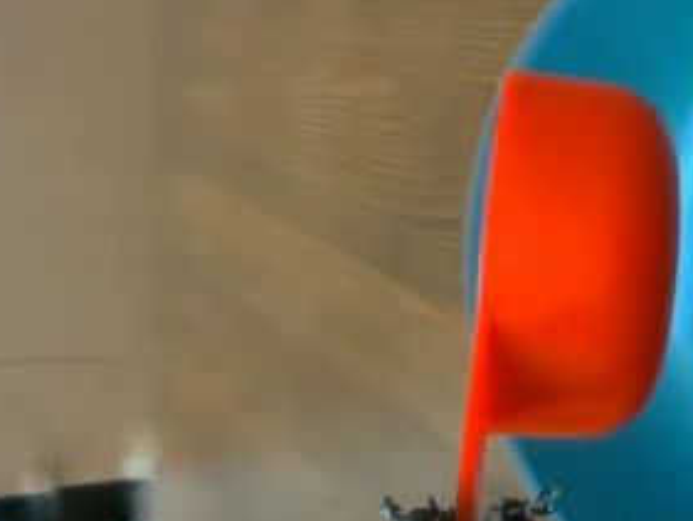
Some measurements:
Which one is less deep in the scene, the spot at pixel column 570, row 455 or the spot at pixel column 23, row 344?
the spot at pixel column 570, row 455
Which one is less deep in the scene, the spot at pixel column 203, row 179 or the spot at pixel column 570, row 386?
the spot at pixel column 570, row 386
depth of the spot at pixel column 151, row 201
94.6 cm
